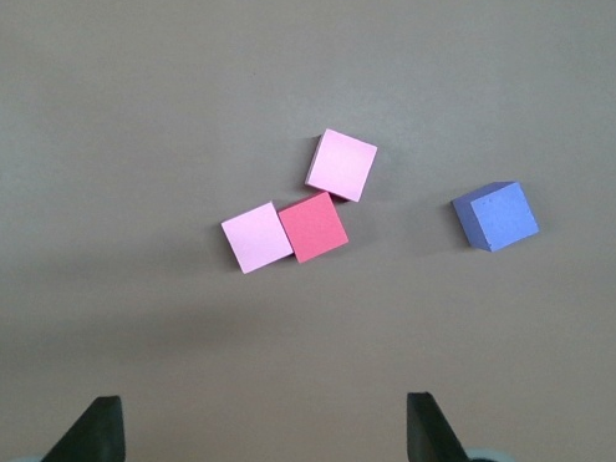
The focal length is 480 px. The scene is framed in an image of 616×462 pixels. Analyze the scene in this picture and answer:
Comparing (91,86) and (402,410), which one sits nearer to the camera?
(91,86)

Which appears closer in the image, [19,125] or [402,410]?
[19,125]

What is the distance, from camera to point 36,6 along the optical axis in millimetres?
540

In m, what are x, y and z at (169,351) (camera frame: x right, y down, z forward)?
(-0.168, 0.147, 0.584)

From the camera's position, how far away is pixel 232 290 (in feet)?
1.908

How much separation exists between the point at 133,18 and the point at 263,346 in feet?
1.368

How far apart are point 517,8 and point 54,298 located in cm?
65.3

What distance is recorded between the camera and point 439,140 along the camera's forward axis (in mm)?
579

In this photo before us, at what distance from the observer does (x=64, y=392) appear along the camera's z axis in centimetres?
58.1

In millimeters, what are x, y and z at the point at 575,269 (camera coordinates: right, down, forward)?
(333, 48, 602)

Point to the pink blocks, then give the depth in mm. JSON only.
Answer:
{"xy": [340, 166], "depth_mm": 515}

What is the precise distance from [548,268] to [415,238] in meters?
0.172

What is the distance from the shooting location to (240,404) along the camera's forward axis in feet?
1.952

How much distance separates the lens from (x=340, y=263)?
0.586 metres

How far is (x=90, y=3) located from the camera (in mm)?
543

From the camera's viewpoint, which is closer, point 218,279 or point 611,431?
point 218,279

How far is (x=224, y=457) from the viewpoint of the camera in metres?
0.600

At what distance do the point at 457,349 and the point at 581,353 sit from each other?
0.161 meters
